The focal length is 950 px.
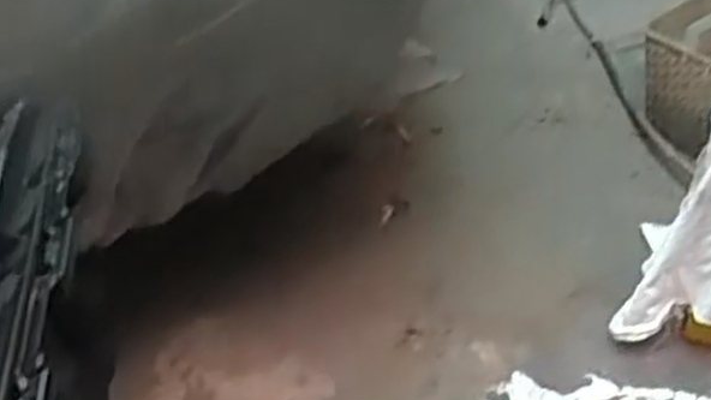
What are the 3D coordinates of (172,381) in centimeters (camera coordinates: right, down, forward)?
(-16.6, 16.5, 87.9)

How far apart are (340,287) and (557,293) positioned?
0.700ft

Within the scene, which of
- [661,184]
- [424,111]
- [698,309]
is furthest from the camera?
[424,111]

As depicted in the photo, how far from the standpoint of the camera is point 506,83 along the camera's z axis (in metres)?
1.113

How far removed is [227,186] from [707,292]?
0.403 metres

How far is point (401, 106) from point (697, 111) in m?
0.329

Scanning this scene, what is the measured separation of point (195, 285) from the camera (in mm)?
923

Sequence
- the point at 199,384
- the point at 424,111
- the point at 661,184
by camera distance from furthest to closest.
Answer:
the point at 424,111
the point at 661,184
the point at 199,384

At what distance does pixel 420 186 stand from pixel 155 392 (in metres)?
0.341

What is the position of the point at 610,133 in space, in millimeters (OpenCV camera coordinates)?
(287, -74, 1051)

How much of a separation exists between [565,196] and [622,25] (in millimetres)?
302

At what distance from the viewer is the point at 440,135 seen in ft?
3.467

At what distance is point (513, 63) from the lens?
113.8 centimetres

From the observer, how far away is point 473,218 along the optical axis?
987 millimetres

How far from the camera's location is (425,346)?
2.919ft

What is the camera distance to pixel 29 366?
374 mm

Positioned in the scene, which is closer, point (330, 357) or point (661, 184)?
point (330, 357)

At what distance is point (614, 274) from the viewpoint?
0.929m

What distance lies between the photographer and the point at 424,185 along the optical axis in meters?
1.011

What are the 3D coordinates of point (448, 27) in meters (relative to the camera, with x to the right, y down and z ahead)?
(0.115, -0.214, 1.176)

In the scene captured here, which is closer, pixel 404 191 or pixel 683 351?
pixel 683 351

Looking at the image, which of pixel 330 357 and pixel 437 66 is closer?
pixel 330 357

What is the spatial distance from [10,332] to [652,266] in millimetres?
564
